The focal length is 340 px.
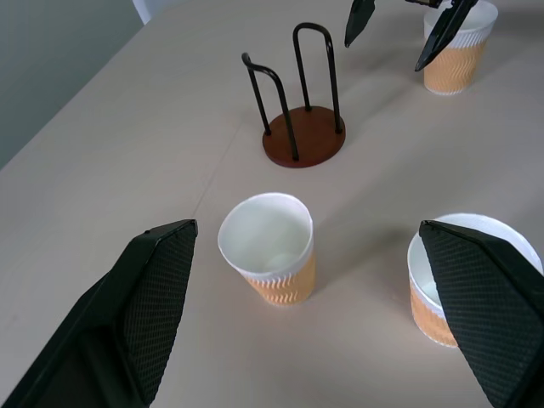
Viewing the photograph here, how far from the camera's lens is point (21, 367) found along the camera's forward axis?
0.321 m

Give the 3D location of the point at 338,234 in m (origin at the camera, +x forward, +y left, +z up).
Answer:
(0.328, -0.064, -0.028)

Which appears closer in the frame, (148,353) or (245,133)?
(148,353)

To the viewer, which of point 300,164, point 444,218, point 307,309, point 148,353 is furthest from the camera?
point 300,164

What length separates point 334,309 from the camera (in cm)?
28.8

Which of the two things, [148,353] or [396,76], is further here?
[396,76]

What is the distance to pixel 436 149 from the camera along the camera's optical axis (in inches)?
14.02

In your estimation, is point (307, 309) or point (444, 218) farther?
point (307, 309)

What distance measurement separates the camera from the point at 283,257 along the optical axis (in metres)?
0.321

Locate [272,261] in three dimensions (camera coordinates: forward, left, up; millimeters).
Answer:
(320, 0, -53)

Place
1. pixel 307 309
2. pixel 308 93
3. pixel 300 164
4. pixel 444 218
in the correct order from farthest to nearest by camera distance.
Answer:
pixel 308 93
pixel 300 164
pixel 307 309
pixel 444 218

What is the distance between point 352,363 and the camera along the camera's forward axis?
0.260 m

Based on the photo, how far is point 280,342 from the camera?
0.923 ft

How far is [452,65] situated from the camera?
0.379 meters

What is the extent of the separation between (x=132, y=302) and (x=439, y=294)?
8.0cm

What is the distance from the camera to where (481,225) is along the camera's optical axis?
21.7 centimetres

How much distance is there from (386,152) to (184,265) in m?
0.324

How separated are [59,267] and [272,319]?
26.4cm

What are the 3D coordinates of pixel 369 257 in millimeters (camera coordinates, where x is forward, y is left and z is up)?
(308, -89, -48)

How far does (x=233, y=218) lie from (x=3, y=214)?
1.286 feet

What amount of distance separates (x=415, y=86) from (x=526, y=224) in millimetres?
213

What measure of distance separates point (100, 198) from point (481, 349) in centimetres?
45.5

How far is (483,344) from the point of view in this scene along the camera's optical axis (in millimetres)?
74
